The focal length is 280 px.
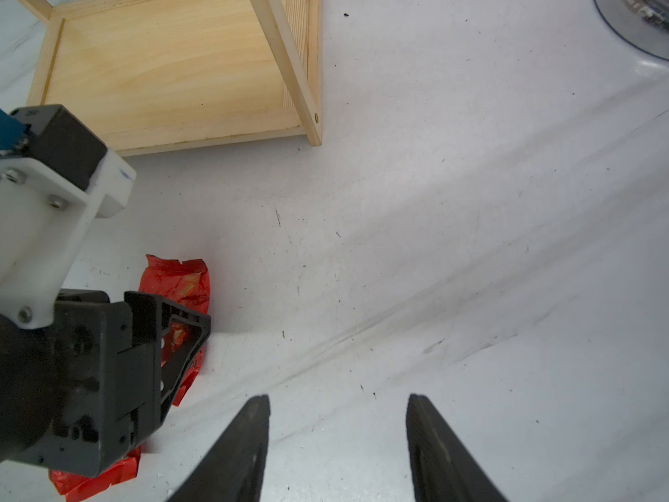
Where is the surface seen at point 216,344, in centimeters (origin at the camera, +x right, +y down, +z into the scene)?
(-9.0, 6.7, 21.7)

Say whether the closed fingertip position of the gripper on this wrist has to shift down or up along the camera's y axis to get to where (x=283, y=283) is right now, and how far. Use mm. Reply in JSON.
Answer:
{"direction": "up", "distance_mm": 27}

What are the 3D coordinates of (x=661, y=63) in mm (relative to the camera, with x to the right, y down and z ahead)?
(244, -130, 205)

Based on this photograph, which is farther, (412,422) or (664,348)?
(664,348)

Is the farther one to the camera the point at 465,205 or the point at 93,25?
the point at 93,25

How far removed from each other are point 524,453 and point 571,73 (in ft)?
0.84

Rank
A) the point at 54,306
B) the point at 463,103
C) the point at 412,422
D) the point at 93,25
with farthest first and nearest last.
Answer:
the point at 93,25, the point at 463,103, the point at 54,306, the point at 412,422

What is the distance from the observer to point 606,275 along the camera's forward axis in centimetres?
18.0

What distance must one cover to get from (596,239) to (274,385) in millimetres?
241

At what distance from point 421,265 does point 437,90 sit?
0.457 ft

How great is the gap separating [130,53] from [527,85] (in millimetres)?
365

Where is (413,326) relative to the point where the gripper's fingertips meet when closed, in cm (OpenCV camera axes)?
(5.3, -0.2, 9.9)

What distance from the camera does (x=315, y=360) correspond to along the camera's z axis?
0.20 metres

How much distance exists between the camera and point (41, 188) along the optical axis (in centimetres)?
11.8

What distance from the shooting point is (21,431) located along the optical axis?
0.350ft

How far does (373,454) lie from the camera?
0.18m

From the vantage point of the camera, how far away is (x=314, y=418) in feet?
0.63

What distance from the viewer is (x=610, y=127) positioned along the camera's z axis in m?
0.20

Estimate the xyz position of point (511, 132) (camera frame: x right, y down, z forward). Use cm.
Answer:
(13.6, -8.5, 21.3)

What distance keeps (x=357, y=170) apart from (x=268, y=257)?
9.8cm

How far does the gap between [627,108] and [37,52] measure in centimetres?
60.5

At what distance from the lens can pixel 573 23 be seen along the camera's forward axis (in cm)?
22.5

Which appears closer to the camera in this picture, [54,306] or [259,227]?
[54,306]

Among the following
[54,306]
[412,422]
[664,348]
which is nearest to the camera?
[412,422]

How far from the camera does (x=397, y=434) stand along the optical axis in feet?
0.59

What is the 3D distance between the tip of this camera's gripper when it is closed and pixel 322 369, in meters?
0.11

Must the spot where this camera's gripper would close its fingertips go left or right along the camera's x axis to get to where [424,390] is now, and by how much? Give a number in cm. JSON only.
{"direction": "right", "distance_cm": 5.7}
